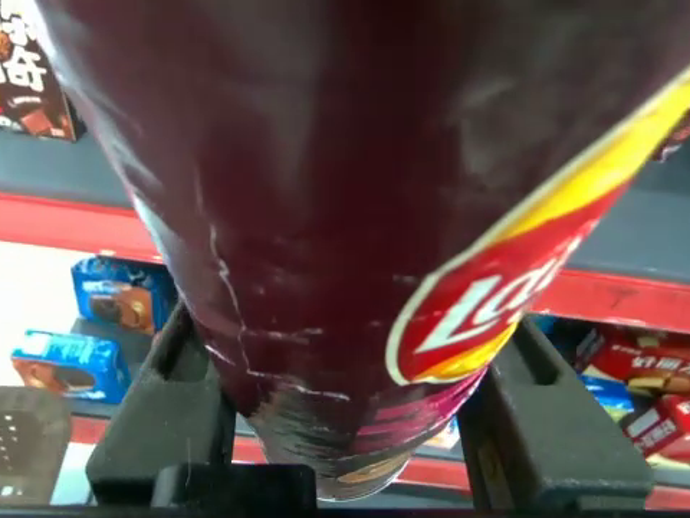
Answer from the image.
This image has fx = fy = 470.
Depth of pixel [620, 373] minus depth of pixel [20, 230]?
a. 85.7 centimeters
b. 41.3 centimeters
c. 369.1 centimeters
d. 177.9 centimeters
b. 41.3 centimeters
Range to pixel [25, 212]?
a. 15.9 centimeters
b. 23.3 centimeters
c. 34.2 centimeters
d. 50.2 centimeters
c. 34.2 centimeters
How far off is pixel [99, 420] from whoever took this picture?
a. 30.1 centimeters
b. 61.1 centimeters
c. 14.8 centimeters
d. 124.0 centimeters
b. 61.1 centimeters
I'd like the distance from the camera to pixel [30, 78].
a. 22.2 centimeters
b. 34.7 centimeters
b. 34.7 centimeters
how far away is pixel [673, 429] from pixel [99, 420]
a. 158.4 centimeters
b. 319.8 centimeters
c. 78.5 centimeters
c. 78.5 centimeters
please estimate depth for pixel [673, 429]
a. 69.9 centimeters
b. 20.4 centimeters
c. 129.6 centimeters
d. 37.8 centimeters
a. 69.9 centimeters
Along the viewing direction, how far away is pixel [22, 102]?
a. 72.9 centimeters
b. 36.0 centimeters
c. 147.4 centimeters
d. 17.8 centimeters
b. 36.0 centimeters
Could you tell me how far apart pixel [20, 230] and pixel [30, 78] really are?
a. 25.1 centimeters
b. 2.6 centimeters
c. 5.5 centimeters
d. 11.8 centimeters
d. 11.8 centimeters
